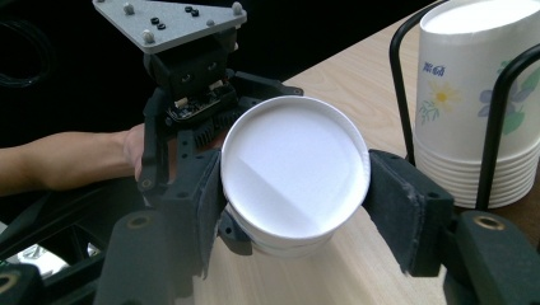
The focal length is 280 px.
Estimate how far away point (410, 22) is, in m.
0.18
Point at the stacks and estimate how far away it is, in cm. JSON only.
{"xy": [470, 95], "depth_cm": 14.6}
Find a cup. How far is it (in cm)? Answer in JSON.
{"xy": [293, 168], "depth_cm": 9.0}
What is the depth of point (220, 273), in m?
0.25
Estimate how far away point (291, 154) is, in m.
0.09
